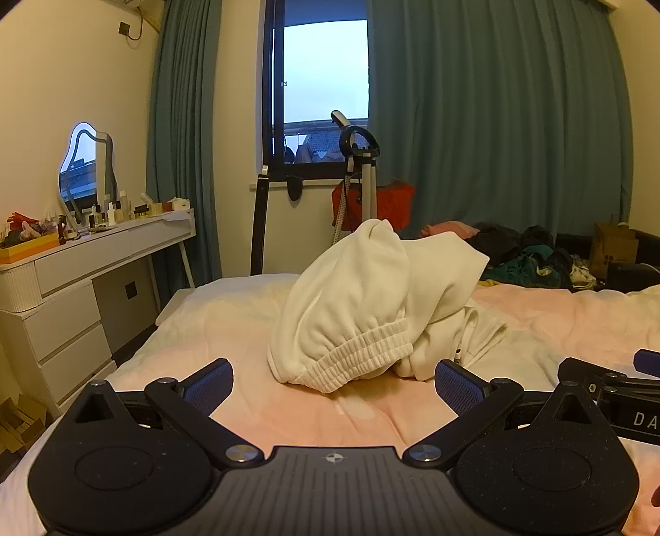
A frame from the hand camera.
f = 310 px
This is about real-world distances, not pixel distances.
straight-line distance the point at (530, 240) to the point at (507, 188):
0.4m.
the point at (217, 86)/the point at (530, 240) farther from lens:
The point at (217, 86).
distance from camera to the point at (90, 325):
1.0m.
